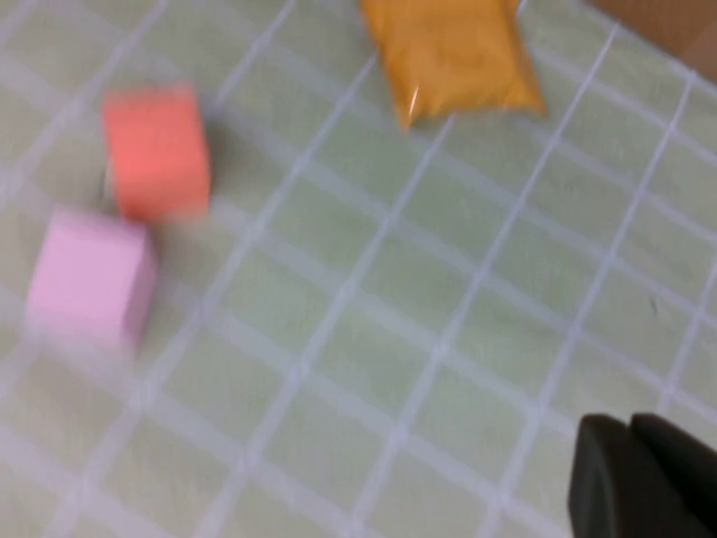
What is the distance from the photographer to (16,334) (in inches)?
11.09

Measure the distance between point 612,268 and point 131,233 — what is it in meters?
0.22

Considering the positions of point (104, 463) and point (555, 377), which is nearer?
point (104, 463)

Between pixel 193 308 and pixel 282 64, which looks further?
pixel 282 64

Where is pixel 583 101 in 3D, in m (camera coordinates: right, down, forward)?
(0.120, -0.097, 0.363)

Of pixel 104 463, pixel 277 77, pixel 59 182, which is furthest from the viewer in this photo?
pixel 277 77

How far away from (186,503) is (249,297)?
89 millimetres

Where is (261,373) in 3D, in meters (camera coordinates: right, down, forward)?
(-0.041, 0.038, 0.291)

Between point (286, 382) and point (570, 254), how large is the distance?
151mm

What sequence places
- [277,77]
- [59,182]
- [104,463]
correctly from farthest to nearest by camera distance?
[277,77] → [59,182] → [104,463]

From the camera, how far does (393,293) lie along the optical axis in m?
0.31

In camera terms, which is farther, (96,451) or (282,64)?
(282,64)

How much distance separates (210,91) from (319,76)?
2.15 inches

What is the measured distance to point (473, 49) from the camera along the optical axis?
0.33 m

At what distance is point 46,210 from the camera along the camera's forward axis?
298 mm

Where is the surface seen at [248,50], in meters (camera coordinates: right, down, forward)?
(-0.054, -0.116, 0.338)

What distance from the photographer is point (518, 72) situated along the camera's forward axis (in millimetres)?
342

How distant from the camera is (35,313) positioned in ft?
0.83

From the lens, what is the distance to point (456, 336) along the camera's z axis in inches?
12.17

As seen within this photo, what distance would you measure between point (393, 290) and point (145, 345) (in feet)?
0.37

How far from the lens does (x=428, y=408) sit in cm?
29.7

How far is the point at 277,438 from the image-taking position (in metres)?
0.28

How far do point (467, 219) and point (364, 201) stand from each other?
51 millimetres
